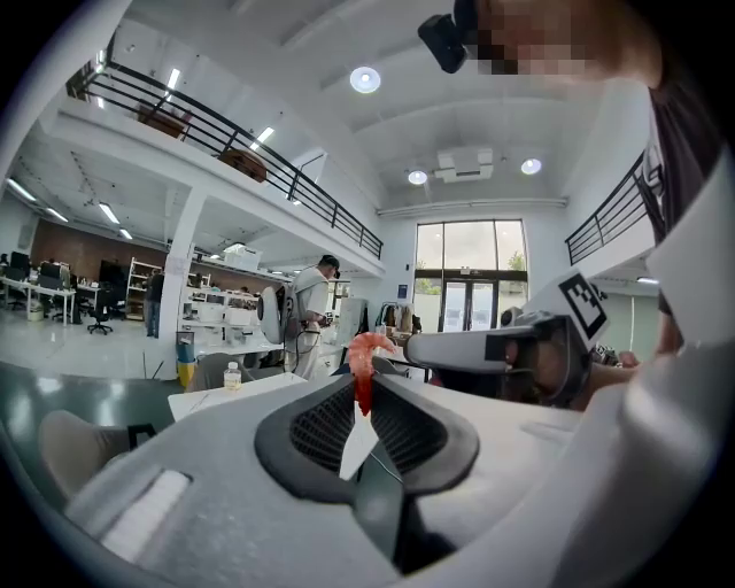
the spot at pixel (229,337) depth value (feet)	7.5
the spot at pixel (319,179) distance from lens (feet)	11.9
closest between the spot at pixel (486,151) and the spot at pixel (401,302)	spot at pixel (486,151)
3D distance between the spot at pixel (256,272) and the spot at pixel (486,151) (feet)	18.7
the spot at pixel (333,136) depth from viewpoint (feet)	11.3
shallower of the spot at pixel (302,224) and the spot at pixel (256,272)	spot at pixel (256,272)
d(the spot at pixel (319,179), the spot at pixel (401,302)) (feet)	13.9
